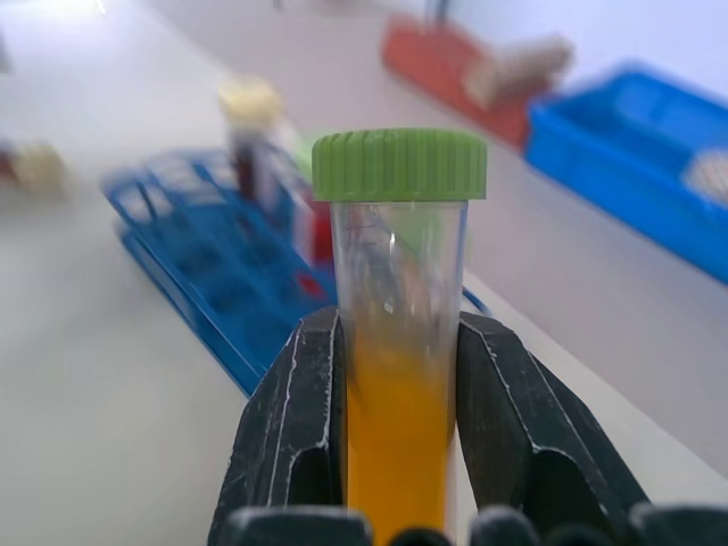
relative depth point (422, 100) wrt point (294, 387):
0.484 m.
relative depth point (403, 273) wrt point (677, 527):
0.031 m.
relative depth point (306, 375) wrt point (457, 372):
-0.021 m.
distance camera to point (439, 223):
0.080 m.
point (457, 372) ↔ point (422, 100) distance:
0.519 m.
